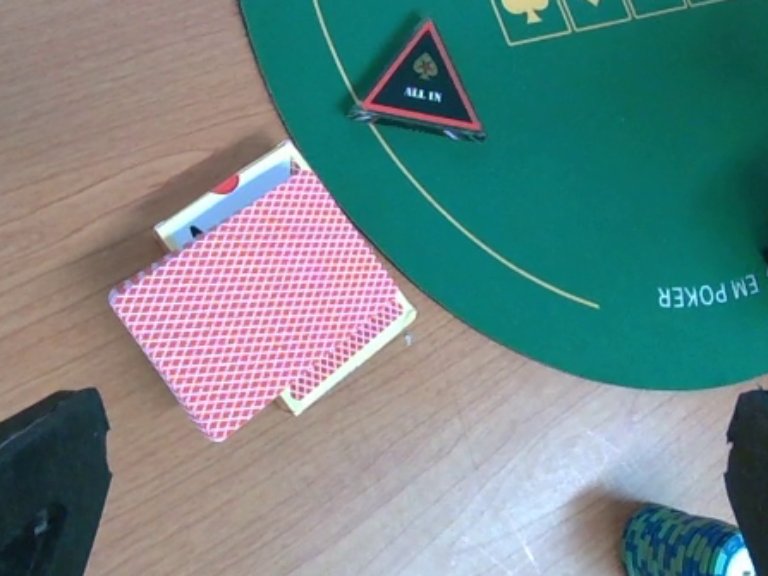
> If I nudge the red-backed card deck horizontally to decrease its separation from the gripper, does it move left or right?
right
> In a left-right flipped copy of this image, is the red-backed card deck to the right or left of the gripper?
right
